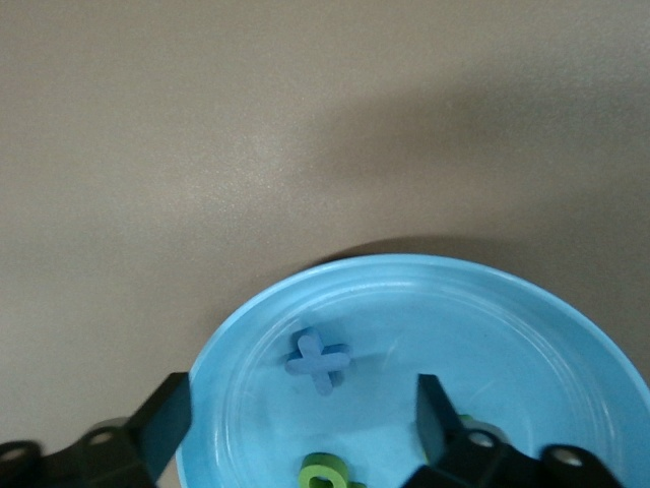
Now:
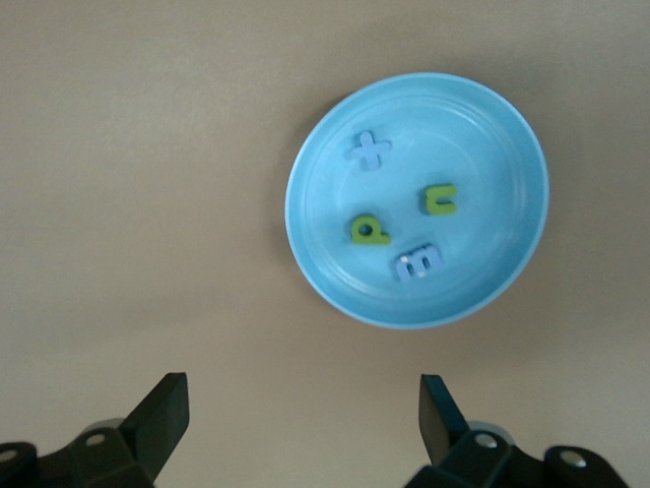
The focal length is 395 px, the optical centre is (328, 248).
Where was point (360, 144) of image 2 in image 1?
[299, 354]
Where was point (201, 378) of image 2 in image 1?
out of view
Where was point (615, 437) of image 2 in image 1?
out of view
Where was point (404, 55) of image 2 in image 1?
[368, 208]
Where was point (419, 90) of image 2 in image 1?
[393, 273]
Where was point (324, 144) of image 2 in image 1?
[241, 352]
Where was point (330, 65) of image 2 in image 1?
[248, 227]
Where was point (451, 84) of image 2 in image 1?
[446, 271]
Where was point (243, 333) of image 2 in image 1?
out of view
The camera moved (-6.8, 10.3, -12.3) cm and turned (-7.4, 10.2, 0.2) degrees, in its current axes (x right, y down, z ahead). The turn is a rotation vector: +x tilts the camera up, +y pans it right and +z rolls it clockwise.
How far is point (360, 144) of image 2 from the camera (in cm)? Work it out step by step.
Match in image 1: (299, 354)
Lens distortion: small
With the camera's turn undone = (299, 354) rotated by (7.4, -10.2, -0.2) degrees = (229, 303)
Shift in y = 303 - 144 = 159 px
Pixels from centre = 303 - 248 = 55 px
Depth = (focal length × move down - pixels from centre × move ahead) / shift = (395 × 10.3 - 55 × (-12.3)) / 159 = (4068.5 - (-676.5)) / 159 = 4745 / 159 = 29.8 cm
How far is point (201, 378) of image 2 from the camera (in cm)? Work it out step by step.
Match in image 1: out of view, so can't triangulate
Depth by eye ≈ 38.3 cm
